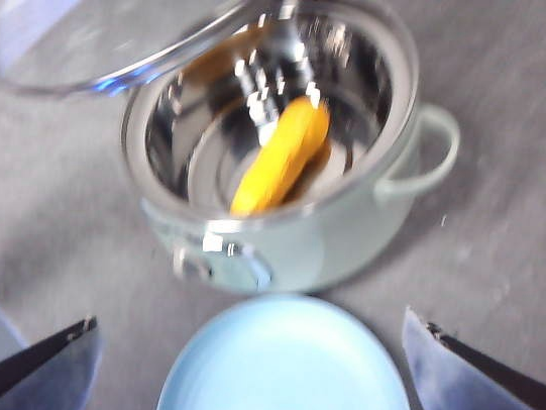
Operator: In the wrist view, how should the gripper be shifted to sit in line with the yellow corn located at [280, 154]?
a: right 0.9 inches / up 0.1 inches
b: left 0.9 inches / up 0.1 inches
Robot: a
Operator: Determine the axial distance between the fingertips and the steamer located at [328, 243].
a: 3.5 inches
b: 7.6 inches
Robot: b
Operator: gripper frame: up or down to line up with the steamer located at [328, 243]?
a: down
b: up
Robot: a
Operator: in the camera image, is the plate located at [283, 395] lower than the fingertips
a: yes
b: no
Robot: a
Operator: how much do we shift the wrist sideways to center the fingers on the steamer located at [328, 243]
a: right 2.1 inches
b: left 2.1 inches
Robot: a
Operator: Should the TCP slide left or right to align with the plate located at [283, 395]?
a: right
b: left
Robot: a
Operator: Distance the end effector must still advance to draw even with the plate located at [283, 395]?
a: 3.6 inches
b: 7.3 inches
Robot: b
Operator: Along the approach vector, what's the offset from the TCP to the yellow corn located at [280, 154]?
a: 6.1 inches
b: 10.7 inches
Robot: b
